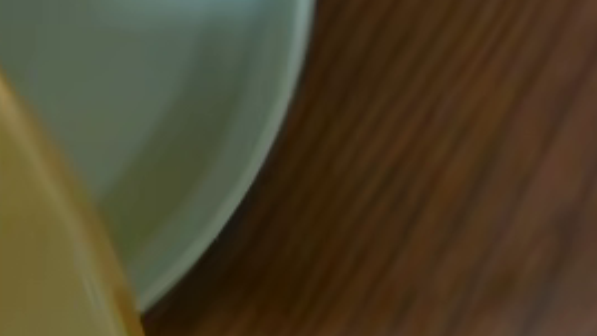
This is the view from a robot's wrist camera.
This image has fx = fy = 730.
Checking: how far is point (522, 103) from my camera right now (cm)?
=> It's roughly 16.7 cm from the lens.
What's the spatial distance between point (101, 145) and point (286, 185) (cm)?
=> approx 4.7 cm
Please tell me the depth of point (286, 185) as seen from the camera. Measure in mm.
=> Estimated at 170 mm.
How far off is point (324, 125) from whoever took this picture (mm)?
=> Roughly 171 mm from the viewpoint.
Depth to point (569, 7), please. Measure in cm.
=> I'd say 16.9 cm.
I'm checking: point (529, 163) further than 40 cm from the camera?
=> no
